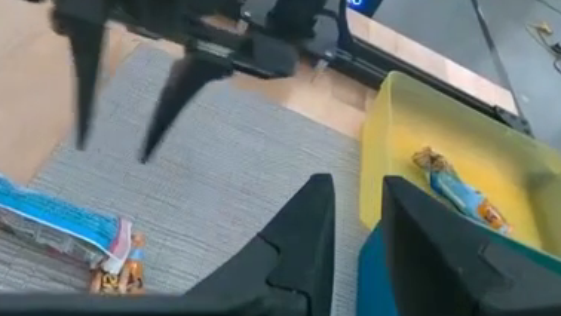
Question: How far is the spot at 520,80 from the spot at 548,221 (m)? A rough figure will do. Number only.
Answer: 2.96

Question: What's the difference between how far the spot at 334,94 is and how far the spot at 487,248 is from the camera (m)? A rough figure will do. Number only.
Answer: 0.50

Question: Find the difference in distance from the camera, the spot at 539,46 versus the spot at 520,80. I need it in m. A rough figure will do. Number only.
Answer: 0.61

Question: What distance separates the spot at 548,221 from the camera (m)? A rough figure will do. Number only.
Answer: 0.54

Question: The spot at 227,22 vs the spot at 349,189: is the first one farther from the camera? (Y/N)
Answer: Y

Question: Find the real distance, not the image one, between the spot at 349,189 and the spot at 334,94. I need it in m. A rough figure will do. Number only.
Answer: 0.14

